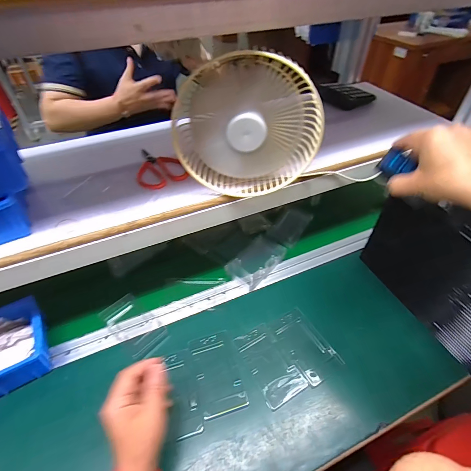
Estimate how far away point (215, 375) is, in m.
0.486
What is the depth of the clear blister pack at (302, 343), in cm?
52.2
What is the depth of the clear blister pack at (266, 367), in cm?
49.9
